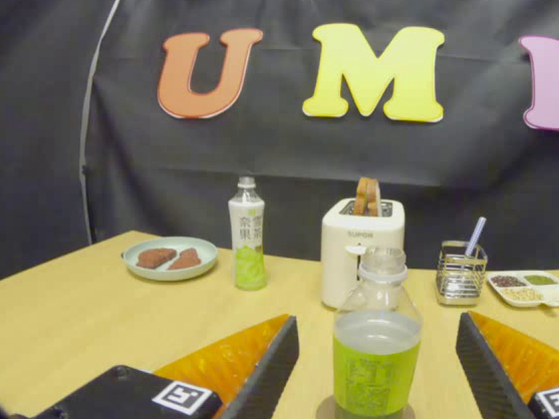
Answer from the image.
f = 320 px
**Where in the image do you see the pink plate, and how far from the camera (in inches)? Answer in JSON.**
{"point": null, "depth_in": null}

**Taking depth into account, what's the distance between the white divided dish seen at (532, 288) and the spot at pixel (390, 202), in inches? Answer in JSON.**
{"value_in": 13.2}

